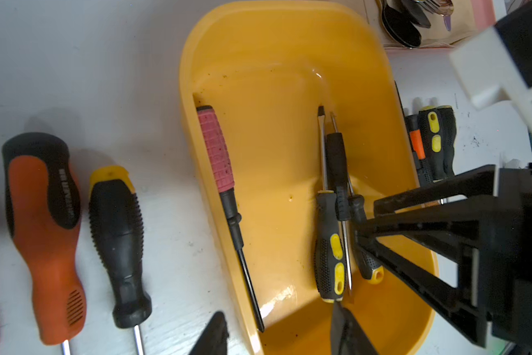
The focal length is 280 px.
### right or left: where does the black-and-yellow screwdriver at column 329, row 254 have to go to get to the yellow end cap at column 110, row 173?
left

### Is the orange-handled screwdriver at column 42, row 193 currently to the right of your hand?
no

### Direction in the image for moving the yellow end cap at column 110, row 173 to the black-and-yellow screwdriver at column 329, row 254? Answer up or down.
down

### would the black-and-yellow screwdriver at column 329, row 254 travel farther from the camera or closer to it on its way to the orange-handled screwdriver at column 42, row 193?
closer

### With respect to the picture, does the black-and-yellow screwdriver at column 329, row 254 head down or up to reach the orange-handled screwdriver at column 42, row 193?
up

